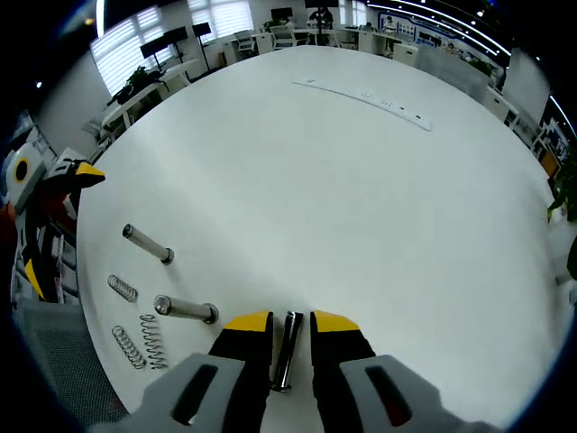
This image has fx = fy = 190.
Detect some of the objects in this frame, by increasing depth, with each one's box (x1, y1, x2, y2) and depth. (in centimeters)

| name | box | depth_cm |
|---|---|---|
| metal spring | [140, 314, 168, 369] | 12.7 |
| white power strip | [292, 78, 432, 132] | 25.3 |

